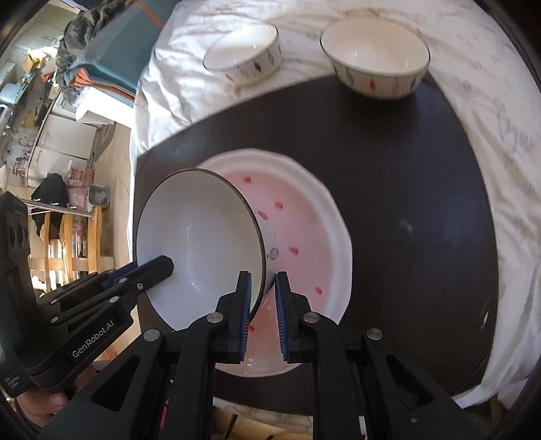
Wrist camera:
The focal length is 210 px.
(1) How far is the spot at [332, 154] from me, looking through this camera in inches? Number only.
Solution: 7.4
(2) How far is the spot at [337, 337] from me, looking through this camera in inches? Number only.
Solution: 2.5
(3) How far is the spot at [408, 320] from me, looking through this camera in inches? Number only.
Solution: 5.5
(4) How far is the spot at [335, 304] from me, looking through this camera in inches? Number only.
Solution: 5.2
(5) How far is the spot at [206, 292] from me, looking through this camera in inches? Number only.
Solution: 6.2
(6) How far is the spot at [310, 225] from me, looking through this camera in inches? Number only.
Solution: 6.3
